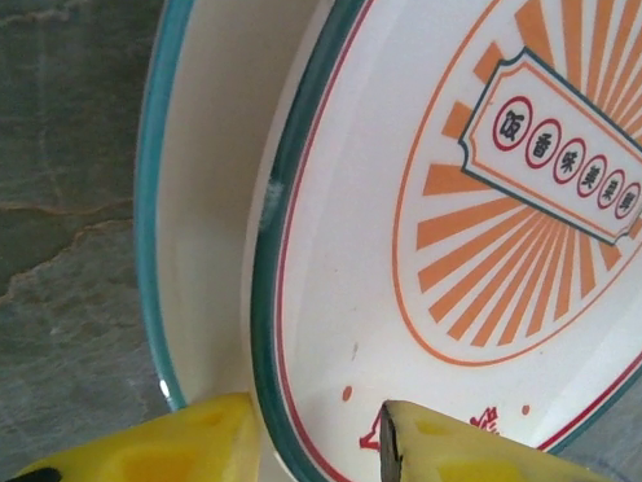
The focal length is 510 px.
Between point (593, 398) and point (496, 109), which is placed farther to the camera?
point (593, 398)

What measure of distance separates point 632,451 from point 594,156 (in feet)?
0.923

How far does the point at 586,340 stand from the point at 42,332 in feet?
0.516

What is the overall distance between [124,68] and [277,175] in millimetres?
31

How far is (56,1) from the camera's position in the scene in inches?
2.66

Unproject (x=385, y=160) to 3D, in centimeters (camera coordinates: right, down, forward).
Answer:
(1.1, -1.4, 8.7)

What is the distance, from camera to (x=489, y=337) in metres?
0.136

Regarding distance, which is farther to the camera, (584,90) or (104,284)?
(584,90)

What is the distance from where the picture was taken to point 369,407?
0.112 meters

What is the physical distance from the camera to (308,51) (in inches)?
2.45

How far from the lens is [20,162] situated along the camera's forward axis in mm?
74

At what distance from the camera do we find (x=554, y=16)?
0.097 meters

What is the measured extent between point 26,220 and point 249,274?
3.7cm

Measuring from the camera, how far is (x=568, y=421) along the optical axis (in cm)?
16.9

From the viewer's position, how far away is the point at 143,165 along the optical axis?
0.063 m

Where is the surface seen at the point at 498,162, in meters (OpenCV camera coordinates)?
(0.037, -0.016, 0.107)

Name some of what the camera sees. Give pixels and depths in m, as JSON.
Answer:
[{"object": "sunburst plate", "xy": [527, 162], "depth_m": 0.112}]

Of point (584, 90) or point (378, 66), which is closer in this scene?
point (378, 66)
